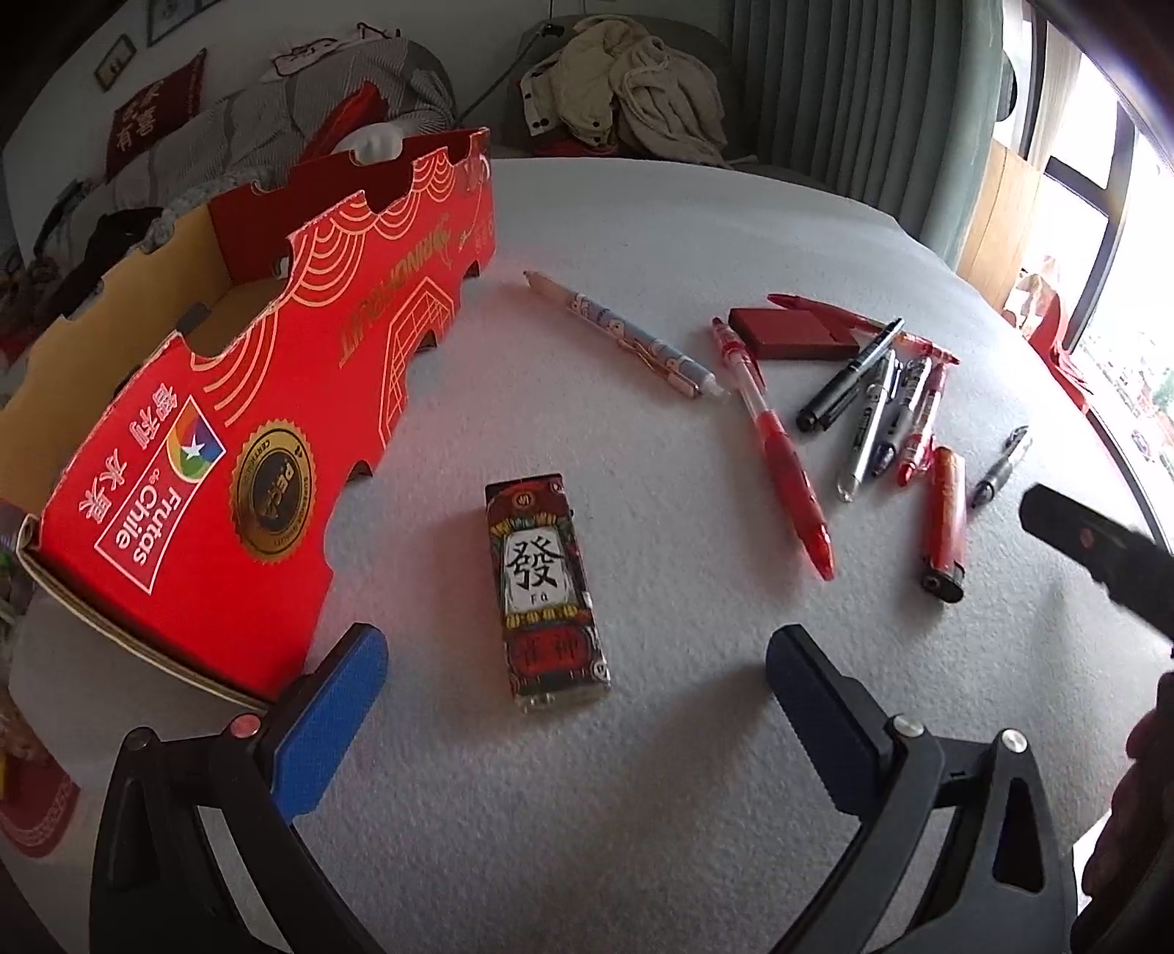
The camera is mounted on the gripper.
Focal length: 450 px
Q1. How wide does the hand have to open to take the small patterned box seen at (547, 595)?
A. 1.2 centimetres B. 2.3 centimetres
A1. B.

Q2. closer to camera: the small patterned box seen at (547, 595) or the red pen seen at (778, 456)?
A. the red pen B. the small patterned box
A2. B.

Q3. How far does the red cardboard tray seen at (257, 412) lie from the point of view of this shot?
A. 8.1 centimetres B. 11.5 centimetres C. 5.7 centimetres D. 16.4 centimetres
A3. A.

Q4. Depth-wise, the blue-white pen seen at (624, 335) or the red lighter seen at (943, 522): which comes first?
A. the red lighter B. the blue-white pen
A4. A.

